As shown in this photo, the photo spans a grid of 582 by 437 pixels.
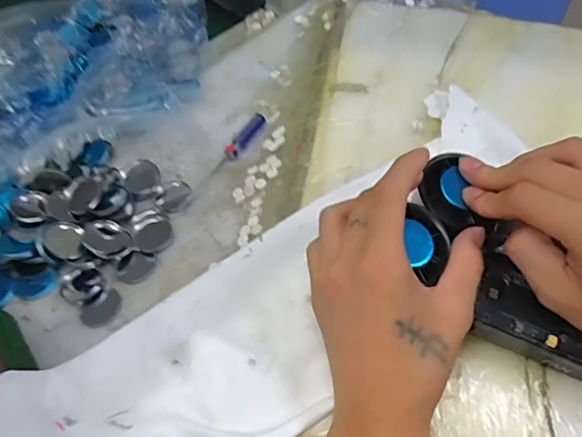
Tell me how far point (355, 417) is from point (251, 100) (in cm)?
32.1

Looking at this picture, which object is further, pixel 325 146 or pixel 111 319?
pixel 325 146

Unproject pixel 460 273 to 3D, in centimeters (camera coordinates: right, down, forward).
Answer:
(9.6, 3.1, 27.8)

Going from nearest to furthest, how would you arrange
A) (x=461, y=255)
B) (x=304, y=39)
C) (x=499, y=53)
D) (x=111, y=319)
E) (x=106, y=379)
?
(x=461, y=255)
(x=106, y=379)
(x=111, y=319)
(x=499, y=53)
(x=304, y=39)

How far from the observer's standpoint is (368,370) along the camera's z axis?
0.820 ft

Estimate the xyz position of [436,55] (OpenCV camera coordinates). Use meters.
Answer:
(0.138, -0.154, 0.465)

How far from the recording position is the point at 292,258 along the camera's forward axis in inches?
13.55

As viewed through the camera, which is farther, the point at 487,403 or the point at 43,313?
the point at 43,313

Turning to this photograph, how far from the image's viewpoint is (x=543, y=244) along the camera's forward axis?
271mm

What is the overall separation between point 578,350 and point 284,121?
0.929 ft

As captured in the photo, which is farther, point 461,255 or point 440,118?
point 440,118

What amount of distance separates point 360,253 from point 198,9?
0.44 meters

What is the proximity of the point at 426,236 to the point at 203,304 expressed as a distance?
15.4 cm

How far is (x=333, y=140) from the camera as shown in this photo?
412mm

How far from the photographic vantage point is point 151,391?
31.7 centimetres

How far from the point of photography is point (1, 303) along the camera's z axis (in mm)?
366

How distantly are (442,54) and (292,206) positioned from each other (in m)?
0.22

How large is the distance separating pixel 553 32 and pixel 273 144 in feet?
1.01

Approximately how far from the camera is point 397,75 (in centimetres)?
44.8

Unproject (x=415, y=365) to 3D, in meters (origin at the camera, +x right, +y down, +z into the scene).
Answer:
(0.063, 0.074, 0.248)

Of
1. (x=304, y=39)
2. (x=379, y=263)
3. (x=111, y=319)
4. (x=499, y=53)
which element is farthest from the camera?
(x=304, y=39)

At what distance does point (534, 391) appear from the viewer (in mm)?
301

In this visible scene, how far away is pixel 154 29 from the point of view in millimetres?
548
